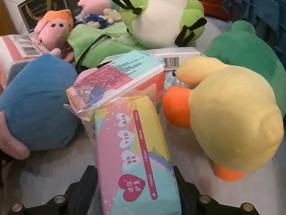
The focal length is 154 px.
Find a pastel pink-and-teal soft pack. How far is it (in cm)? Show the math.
Pixel: (138, 170)
Endpoints: (98, 168), (170, 158)
Apparent size = sqrt((170 - 98)^2 + (168 - 158)^2) = 73 px
Physical size: about 4.1 cm
Depth = focal length * physical size / apparent size = 154 * 4.1 / 73 = 8.6 cm
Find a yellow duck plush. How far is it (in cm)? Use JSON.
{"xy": [230, 113], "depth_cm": 7.2}
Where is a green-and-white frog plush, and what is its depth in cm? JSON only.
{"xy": [160, 18], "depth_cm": 17.3}
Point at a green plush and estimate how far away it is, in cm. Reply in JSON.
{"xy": [247, 57], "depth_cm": 9.8}
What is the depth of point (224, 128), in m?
0.076
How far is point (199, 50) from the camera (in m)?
0.244
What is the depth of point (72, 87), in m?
0.112
